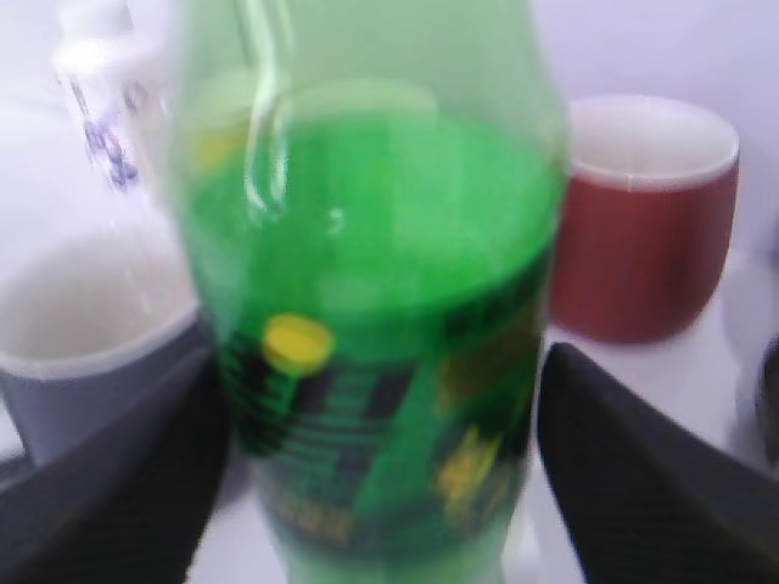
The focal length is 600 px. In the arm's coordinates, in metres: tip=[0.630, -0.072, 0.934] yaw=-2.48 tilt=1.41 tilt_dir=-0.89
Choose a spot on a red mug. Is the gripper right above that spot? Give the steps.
Red mug: at (645, 219)
Where the gripper would land: (409, 578)
Error right in the picture ≈ 0.083 m
Error up in the picture ≈ 0.079 m
Picture right, in the arm's axes = (cos(yaw), sin(yaw)) = (cos(-2.48), sin(-2.48)) = (-0.789, -0.614)
Picture up, in the arm's axes = (-sin(yaw), cos(yaw)) = (0.614, -0.789)
Move = error right × picture right + error up × picture up = 0.083 × (-0.789, -0.614) + 0.079 × (0.614, -0.789) = (-0.017, -0.113) m
New position = tip + move = (0.630, -0.072) + (-0.017, -0.113) = (0.613, -0.185) m
Length of the move = √((-0.017)² + (-0.113)²) = 0.114 m
Lined up (within 0.02 m)? 0.114 ≥ 0.02, so no
